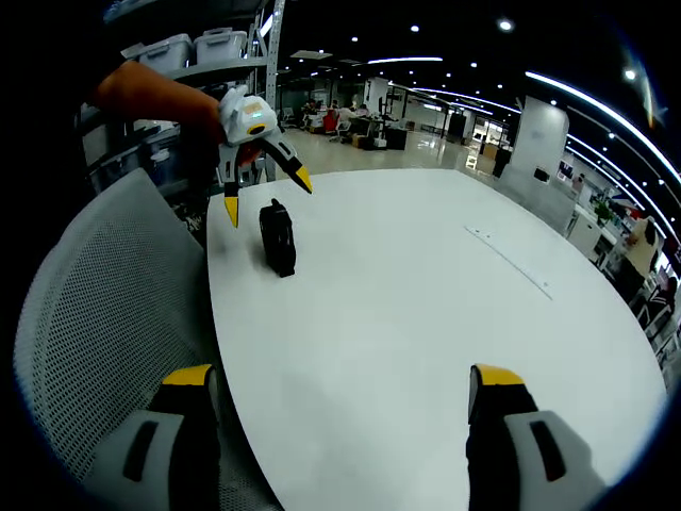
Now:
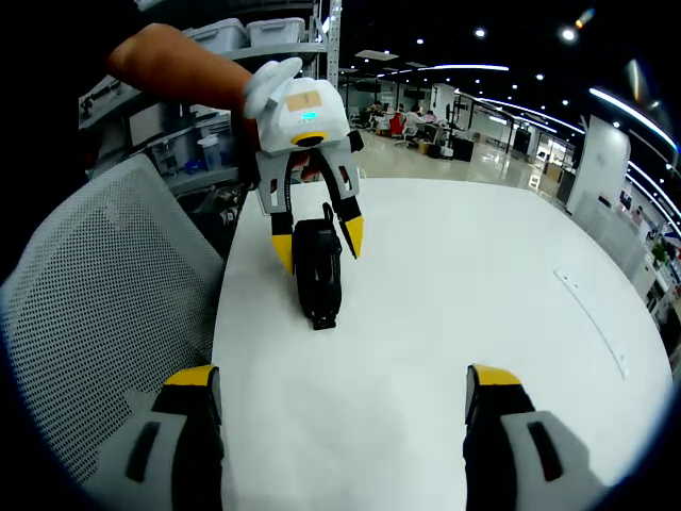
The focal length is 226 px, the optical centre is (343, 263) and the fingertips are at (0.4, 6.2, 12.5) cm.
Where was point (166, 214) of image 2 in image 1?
[160, 220]
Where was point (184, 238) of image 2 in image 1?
[174, 240]
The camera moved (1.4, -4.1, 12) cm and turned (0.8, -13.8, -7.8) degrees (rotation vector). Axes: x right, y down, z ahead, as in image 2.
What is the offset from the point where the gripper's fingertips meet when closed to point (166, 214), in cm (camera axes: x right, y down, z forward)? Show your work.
Same point in image 1: (160, 220)
Lens distortion: too large to triangulate
Estimated depth ≈ 21.1 cm
Right of the camera ≈ -22.0 cm
Down from the camera ≈ -6.1 cm
From the fingertips = (right, down, depth) − fingertips = (-22.0, -6.1, 21.1) − (0.4, 6.2, 12.5) = (-22.4, -12.3, 8.6) cm
Between the fingers? no
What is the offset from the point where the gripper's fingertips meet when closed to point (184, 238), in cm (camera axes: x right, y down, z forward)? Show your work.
Same point in image 1: (174, 240)
Lens distortion: too large to triangulate
Estimated depth ≈ 24.4 cm
Right of the camera ≈ -21.1 cm
Down from the camera ≈ -3.2 cm
From the fingertips = (right, down, depth) − fingertips = (-21.1, -3.2, 24.4) − (0.4, 6.2, 12.5) = (-21.5, -9.4, 11.9) cm
Between the fingers? no
